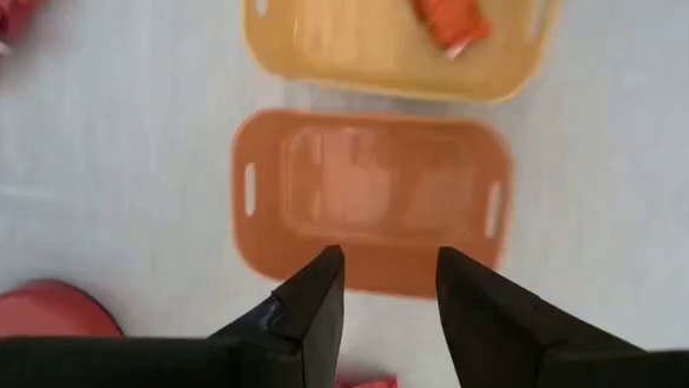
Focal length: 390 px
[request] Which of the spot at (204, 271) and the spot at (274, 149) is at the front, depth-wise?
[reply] the spot at (274, 149)
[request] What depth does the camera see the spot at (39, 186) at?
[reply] ~12.7 inches
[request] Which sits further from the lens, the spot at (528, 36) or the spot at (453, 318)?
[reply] the spot at (528, 36)
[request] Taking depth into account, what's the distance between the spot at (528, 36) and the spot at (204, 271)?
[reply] ~11.0 inches
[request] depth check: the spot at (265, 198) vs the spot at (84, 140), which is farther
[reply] the spot at (84, 140)
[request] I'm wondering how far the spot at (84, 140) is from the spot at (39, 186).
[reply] ~2.5 inches
